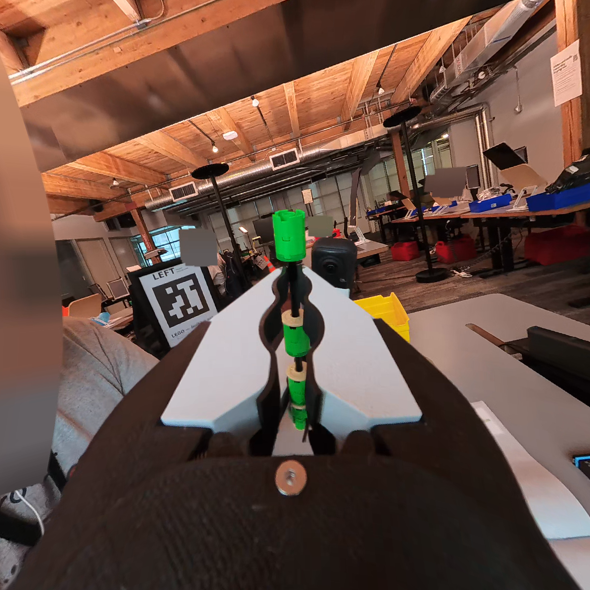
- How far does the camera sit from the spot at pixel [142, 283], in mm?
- 866 millimeters
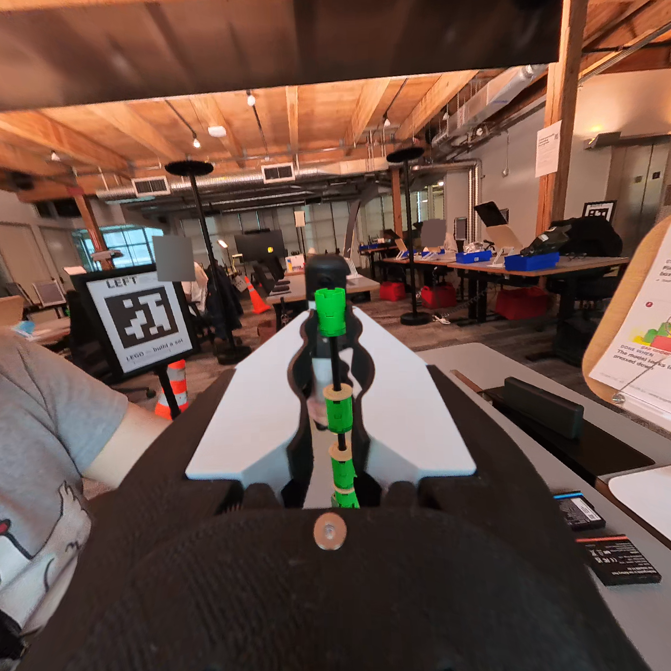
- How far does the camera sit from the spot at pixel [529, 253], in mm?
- 1971 millimeters
